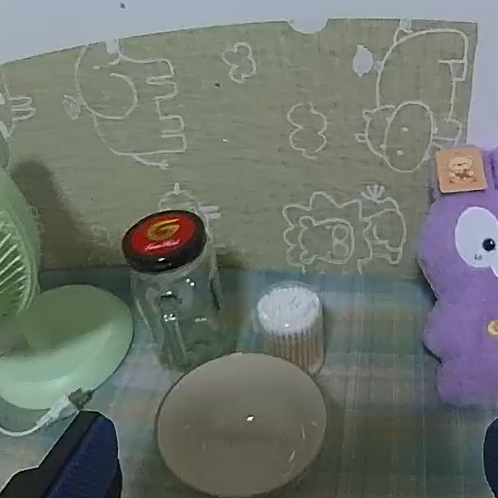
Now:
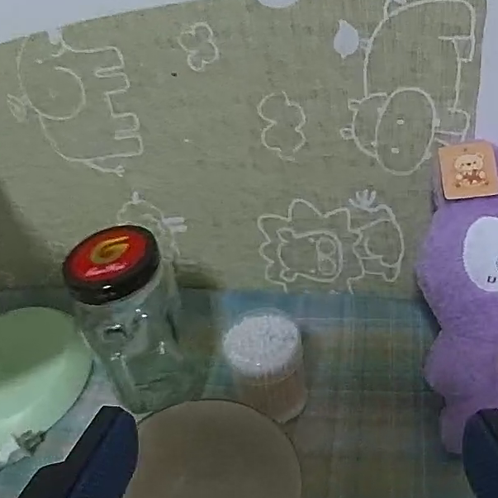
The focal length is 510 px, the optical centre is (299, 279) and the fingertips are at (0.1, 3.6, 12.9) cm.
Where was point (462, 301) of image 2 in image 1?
[453, 275]
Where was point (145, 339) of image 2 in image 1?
[192, 304]
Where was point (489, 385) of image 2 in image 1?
[476, 342]
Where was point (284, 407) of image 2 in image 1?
[306, 363]
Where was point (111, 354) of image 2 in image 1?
[166, 316]
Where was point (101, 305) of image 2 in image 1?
[156, 274]
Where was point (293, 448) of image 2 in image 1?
[319, 390]
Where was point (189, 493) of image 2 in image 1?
[228, 428]
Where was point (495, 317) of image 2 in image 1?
[480, 288]
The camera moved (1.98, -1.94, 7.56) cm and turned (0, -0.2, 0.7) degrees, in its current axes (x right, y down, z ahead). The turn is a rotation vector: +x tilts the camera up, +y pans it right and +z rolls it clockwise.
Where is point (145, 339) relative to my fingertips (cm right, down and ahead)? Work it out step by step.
In image 1: (192, 304)
Lens distortion: too large to triangulate
Depth by eye ≈ 33.3 cm
Right of the camera ≈ -10.4 cm
Down from the camera ≈ 4.0 cm
Offset = (right, down, depth) - fingertips = (-10.4, 4.0, 33.3) - (0.1, 3.6, 12.9) = (-10.5, 0.4, 20.4) cm
Between the fingers? no
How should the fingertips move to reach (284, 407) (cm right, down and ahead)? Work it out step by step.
In image 1: (306, 363)
Lens distortion: small
Without the rotation = (306, 363) rotated by (0, 0.2, -0.7) degrees = (309, 363)
Disparity in y = 363 - 407 = -44 px
Pixels from centre = 363 - 279 = 84 px
Depth = (focal length × move down - pixels from centre × move ahead) / disparity = (510 × (-1.94) - 84 × 7.56) / (-44) = (-989.4 - 635.04) / (-44) = -1624.44 / (-44) = 36.9 cm
Right of the camera ≈ -1.1 cm
Down from the camera ≈ 9.4 cm
Offset = (right, down, depth) - fingertips = (-1.1, 9.4, 36.9) - (0.1, 3.6, 12.9) = (-1.2, 5.8, 24.0) cm
Between the fingers? no
